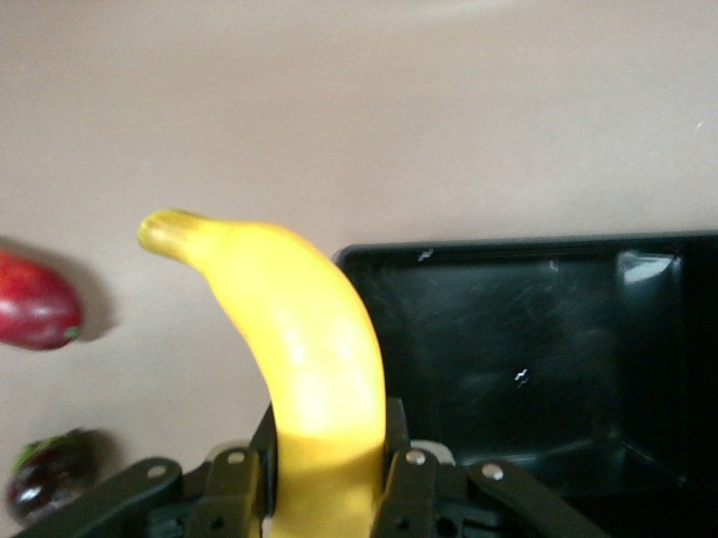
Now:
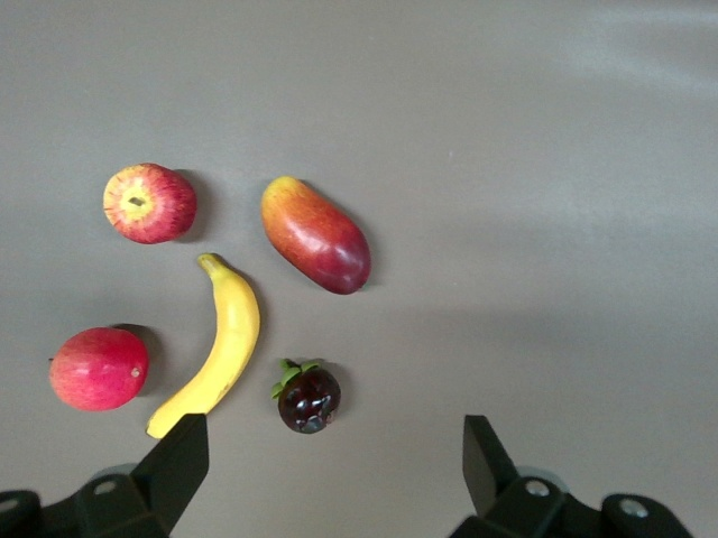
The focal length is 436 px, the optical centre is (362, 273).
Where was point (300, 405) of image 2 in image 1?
[23, 497]
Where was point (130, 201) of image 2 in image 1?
out of view
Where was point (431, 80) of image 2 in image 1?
[99, 91]
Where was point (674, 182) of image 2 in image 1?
[394, 122]
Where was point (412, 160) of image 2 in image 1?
[105, 181]
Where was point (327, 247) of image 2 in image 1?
out of view
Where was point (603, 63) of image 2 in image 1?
[274, 24]
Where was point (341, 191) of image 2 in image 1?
[38, 236]
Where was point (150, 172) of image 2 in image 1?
out of view
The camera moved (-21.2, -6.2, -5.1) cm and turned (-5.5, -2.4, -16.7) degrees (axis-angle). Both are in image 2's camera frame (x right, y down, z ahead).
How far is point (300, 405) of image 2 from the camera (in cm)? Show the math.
Same point in image 1: (23, 497)
Lens distortion: small
With the camera's turn undone = (23, 497) rotated by (5.5, 2.4, 16.7) degrees = (21, 345)
Shift in x = 21 - 300 = -279 px
Pixels from centre = 21 - 362 = -341 px
Depth = (focal length * move right - pixels from centre * move ahead) / shift = (436 * (-21.2) - (-341) * (-5.1)) / (-279) = (-9243.2 - 1739.1) / (-279) = -10982.3 / (-279) = 39.4 cm
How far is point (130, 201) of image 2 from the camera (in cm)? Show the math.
Same point in image 1: out of view, so can't triangulate
Depth by eye ≈ 36.0 cm
